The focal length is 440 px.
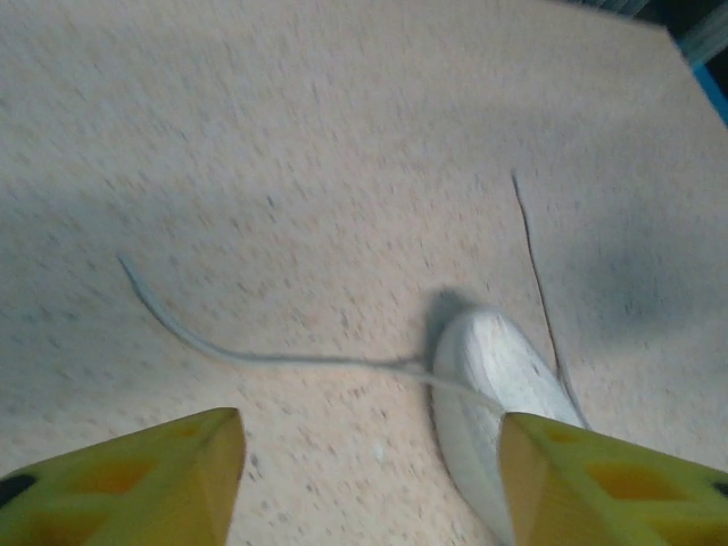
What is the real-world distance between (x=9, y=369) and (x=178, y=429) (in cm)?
15.0

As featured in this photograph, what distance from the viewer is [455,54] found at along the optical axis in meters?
0.403

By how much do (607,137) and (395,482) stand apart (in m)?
0.417

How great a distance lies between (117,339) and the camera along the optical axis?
0.201 metres

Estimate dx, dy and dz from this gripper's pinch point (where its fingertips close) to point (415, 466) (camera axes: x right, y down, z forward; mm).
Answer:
(26, 69, 142)

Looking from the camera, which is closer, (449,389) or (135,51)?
(449,389)

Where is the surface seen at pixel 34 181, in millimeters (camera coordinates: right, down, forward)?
(-160, -44, 212)

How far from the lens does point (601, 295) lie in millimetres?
354

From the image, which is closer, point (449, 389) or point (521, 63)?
point (449, 389)

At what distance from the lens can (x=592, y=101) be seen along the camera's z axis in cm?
47.6

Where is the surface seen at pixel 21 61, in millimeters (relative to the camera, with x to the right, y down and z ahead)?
(-182, -111, 233)

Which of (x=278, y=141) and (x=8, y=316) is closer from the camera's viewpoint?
(x=8, y=316)

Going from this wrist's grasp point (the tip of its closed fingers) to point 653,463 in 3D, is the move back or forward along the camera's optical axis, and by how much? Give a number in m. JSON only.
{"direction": "back", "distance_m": 0.025}

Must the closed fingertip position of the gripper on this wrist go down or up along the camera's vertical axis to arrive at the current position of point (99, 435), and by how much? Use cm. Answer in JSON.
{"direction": "down", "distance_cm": 3.4}

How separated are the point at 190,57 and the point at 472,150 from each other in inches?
8.52

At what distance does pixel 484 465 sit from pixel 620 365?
0.572 feet

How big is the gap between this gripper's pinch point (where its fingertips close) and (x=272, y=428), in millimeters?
135

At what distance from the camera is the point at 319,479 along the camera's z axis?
21.3 cm

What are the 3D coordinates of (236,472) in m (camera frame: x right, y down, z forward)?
(-0.026, 0.041, 0.091)

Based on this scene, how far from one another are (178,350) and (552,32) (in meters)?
0.522

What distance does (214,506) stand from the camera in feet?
0.262

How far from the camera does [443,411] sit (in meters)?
0.240

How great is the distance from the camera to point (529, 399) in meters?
0.251

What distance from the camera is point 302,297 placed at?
0.246 meters

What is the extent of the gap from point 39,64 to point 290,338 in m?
0.201

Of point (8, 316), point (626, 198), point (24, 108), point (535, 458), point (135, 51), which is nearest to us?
point (535, 458)

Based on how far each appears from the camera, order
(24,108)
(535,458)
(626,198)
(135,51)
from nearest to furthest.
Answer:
(535,458)
(24,108)
(135,51)
(626,198)
